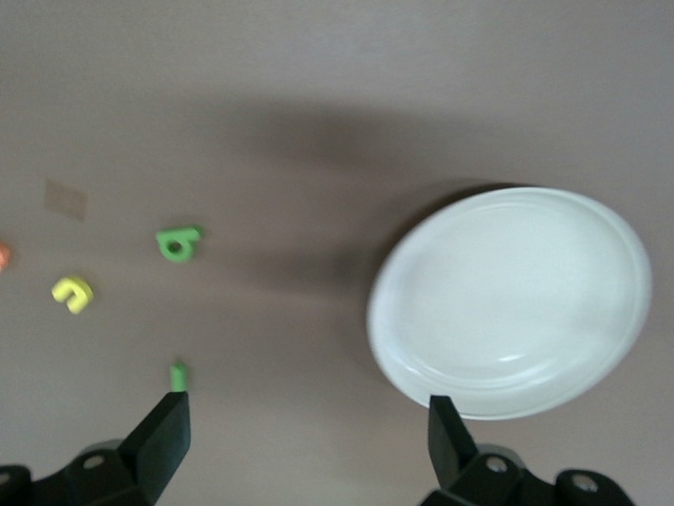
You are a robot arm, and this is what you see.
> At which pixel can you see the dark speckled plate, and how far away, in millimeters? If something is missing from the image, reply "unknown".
unknown
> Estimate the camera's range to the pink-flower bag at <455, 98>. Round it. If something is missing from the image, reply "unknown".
unknown
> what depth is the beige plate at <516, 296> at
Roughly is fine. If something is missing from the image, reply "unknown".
314 mm or so.
